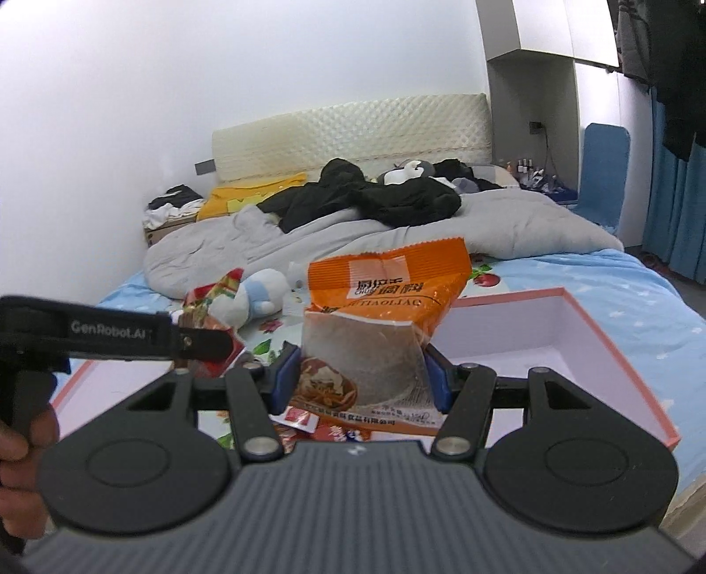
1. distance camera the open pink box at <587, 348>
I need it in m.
0.393
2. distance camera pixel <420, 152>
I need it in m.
1.925
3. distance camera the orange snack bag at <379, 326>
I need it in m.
0.122
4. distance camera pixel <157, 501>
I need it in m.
0.036
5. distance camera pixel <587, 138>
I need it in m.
1.387
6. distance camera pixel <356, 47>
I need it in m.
1.753
